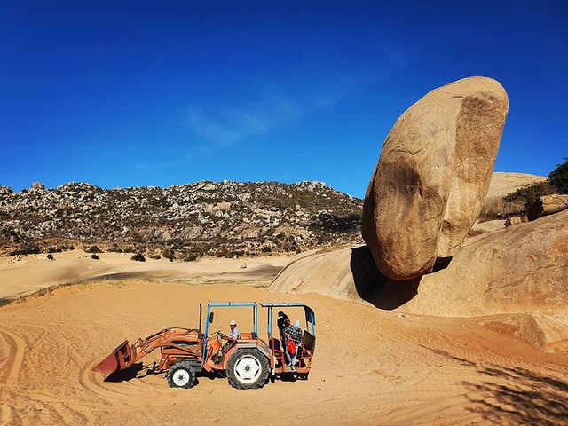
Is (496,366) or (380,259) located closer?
(496,366)

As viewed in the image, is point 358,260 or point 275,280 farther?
point 275,280

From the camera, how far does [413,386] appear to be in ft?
29.8

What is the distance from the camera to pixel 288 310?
56.4ft

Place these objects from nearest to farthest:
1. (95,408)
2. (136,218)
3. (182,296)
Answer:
(95,408) → (182,296) → (136,218)

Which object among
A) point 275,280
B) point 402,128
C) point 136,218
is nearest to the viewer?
point 402,128

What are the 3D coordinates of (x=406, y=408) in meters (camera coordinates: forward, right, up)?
(7.50, 2.23, -3.58)

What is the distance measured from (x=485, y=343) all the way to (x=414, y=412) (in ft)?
22.2

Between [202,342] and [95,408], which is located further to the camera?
[202,342]

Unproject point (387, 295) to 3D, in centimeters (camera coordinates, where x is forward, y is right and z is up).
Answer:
(1884, 475, -377)

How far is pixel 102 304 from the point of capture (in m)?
17.9

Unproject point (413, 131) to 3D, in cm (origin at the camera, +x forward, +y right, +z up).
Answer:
(1538, 484, 305)

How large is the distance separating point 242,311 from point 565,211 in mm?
13663

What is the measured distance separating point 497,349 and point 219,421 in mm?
9112

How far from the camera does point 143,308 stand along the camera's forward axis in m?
17.4

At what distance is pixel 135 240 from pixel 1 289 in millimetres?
25990

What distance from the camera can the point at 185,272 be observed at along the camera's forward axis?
145 feet

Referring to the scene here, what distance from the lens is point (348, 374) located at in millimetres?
10352

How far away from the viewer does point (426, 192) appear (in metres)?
14.8

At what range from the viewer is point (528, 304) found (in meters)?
14.7

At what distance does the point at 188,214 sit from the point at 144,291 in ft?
170

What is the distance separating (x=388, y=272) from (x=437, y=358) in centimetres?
554

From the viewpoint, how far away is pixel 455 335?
44.3 feet
